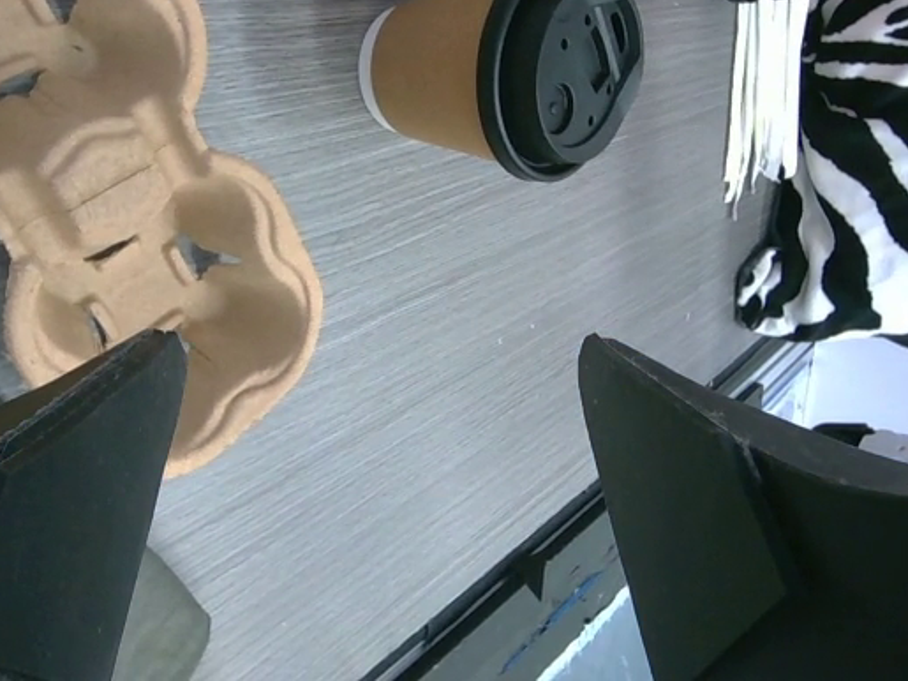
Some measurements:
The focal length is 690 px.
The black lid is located 152 millimeters from the end effector's fingertips.
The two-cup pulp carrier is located 141 millimeters from the end effector's fingertips.
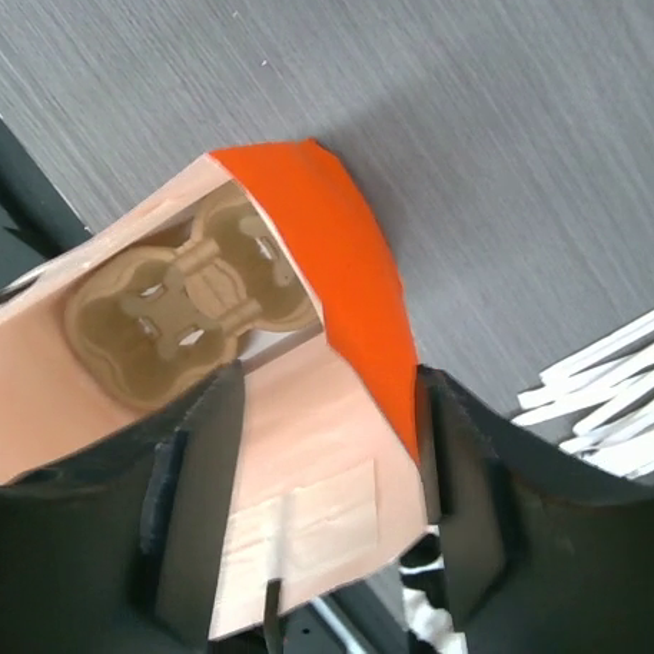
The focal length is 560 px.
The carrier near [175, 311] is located 254 millimeters from the end effector's fingertips.
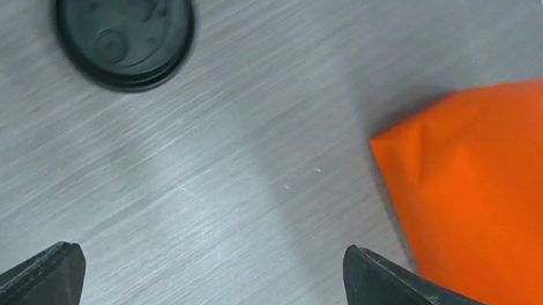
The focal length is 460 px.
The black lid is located 178 millimeters from the end effector's fingertips.
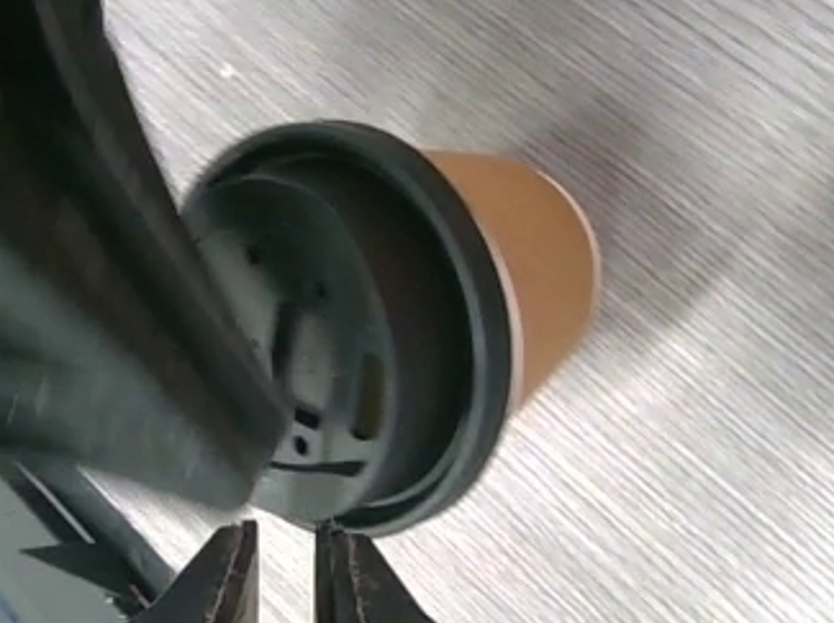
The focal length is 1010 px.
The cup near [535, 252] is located 101 millimeters from the end effector's fingertips.
